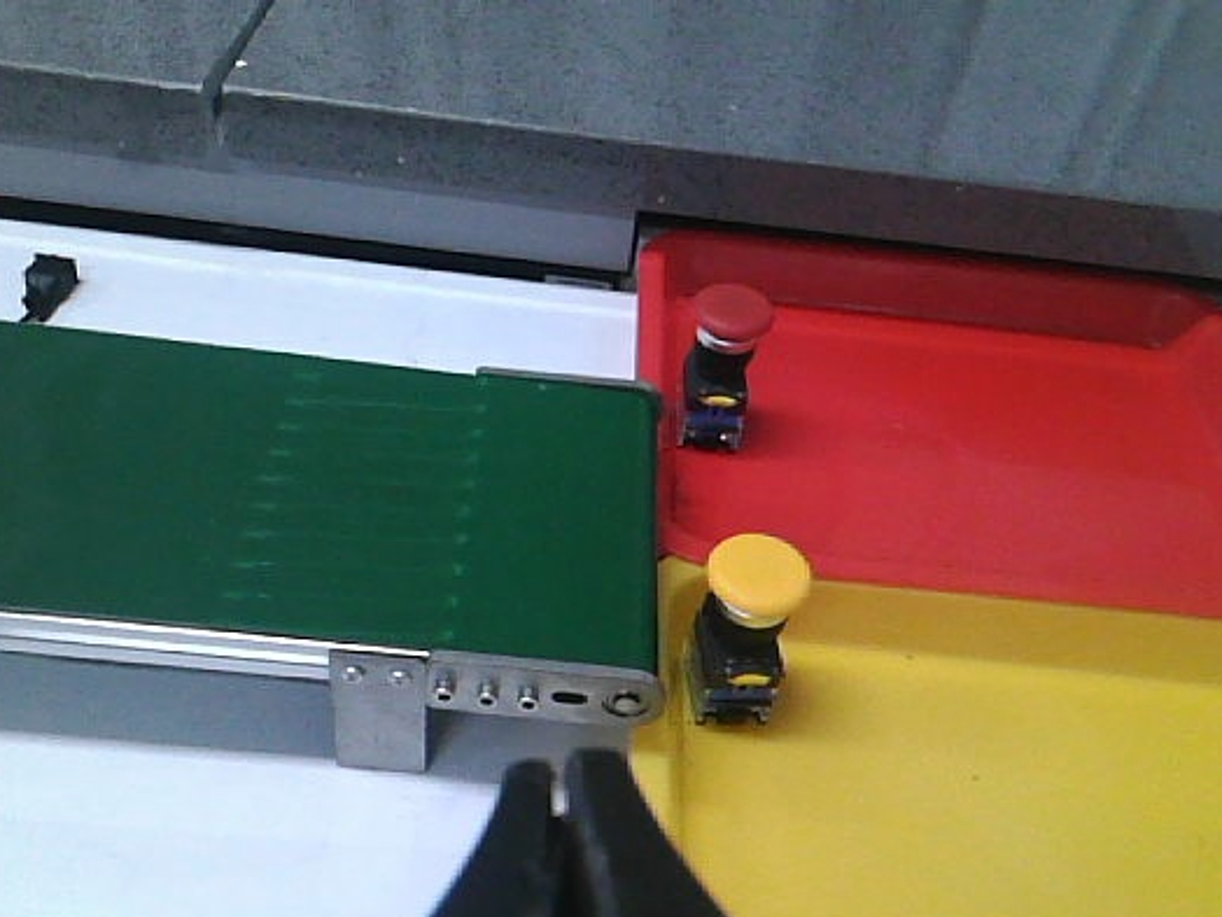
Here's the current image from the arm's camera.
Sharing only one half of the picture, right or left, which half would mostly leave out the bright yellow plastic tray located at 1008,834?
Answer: left
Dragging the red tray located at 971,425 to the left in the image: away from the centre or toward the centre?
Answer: toward the centre
